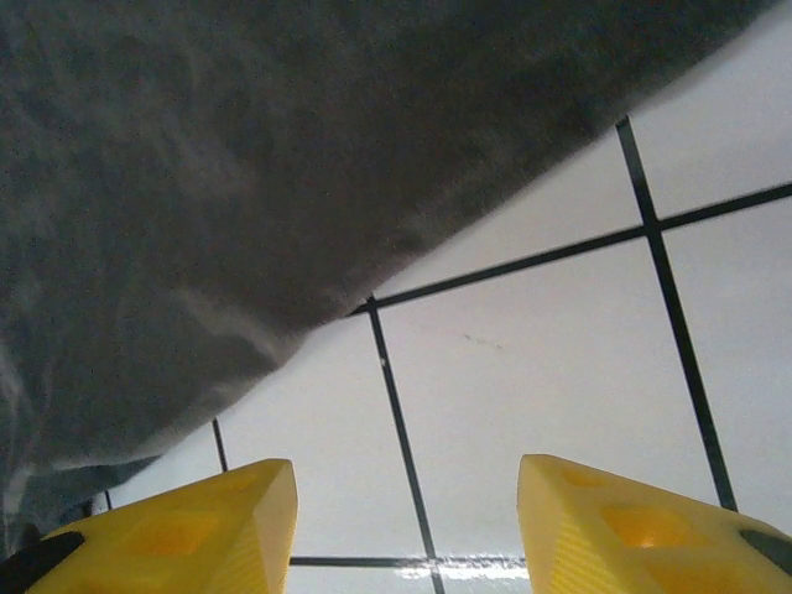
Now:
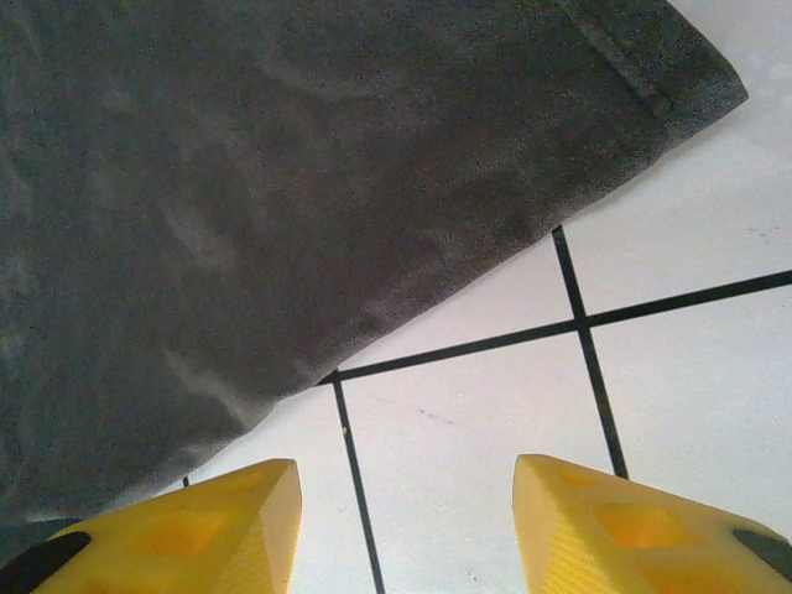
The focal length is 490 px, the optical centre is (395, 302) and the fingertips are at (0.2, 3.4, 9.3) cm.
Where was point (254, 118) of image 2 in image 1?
[274, 28]
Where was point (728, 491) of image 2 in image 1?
out of view
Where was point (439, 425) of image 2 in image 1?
[487, 351]
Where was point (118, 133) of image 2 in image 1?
[127, 60]
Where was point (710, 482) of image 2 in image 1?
out of view
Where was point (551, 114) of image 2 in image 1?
out of view
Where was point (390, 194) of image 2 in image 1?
[428, 97]
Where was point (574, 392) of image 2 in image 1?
[644, 309]
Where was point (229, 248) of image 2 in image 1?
[250, 173]
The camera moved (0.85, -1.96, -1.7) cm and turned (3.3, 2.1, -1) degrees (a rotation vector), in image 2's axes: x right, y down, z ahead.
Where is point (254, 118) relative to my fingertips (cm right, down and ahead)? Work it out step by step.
Same point in image 1: (274, 28)
Lens distortion: small
Without the rotation = (274, 28) rotated by (-3.3, -2.1, 1) degrees = (263, 59)
Parallax in y = 59 - 118 = -59 px
Pixels from centre = 59 - 302 = -243 px
Depth = (focal length · move down - pixels from centre · move ahead) / parallax = (490 · (-1.96) - (-243) · (-1.7)) / (-59) = (-960.4 - 413.1) / (-59) = -1373.5 / (-59) = 23.3 cm
Right of the camera = (x - centre x) · depth / focal length = (254 - 395) · 23.3 / 490 = -6.7 cm
Down from the camera = (y - centre y) · depth / focal length = (118 - 302) · 23.3 / 490 = -8.7 cm
From the fingertips = (right, down, depth) - fingertips = (-6.7, -8.7, 23.3) - (0.2, 3.4, 9.3) = (-6.9, -12.1, 14.0) cm
Would closing now pinch that exact spot? no
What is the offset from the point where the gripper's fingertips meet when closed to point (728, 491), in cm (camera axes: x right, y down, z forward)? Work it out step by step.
Same point in image 1: out of view, so can't triangulate
Depth ≈ 14.5 cm
Right of the camera ≈ 10.0 cm
Down from the camera ≈ 5.7 cm
From the fingertips = (right, down, depth) - fingertips = (10.0, 5.7, 14.5) - (0.2, 3.4, 9.3) = (9.8, 2.3, 5.2) cm
Would closing now pinch that exact spot? no
